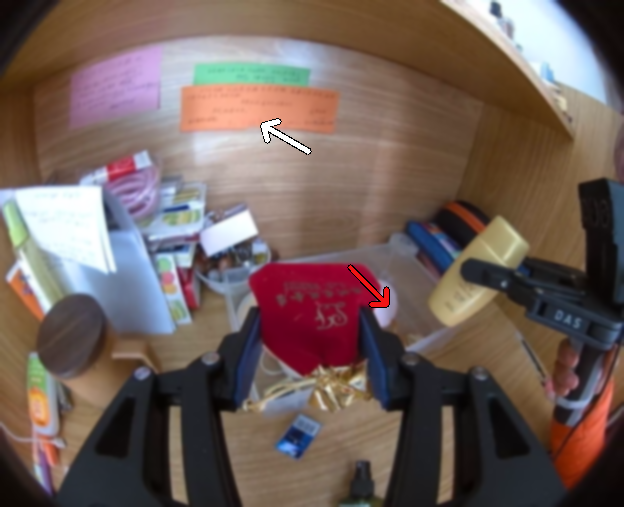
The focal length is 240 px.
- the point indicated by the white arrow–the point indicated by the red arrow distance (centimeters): 27.8
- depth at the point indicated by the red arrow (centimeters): 28.6
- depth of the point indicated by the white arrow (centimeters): 27.4
